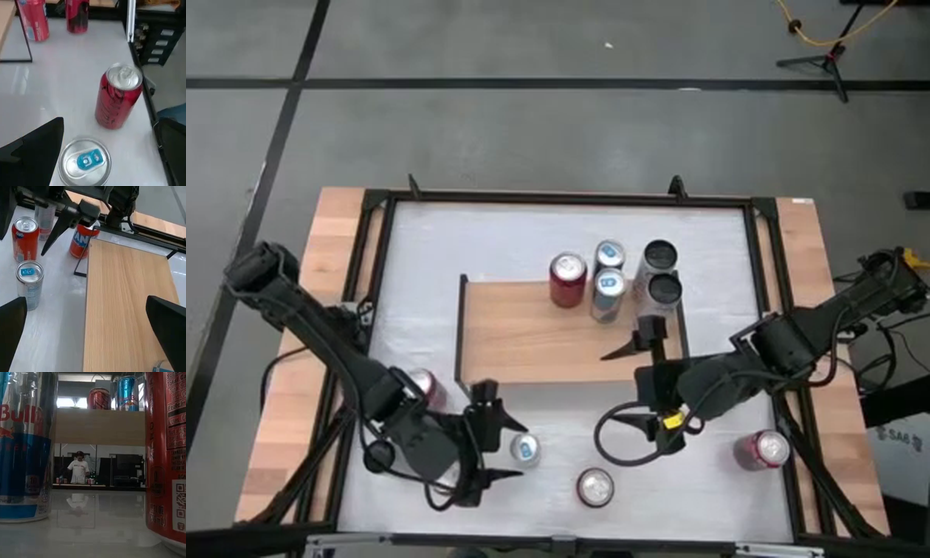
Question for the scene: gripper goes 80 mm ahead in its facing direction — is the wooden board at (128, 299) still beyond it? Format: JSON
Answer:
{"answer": true}
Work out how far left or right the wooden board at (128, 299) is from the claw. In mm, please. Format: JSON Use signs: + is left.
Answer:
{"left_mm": -97}
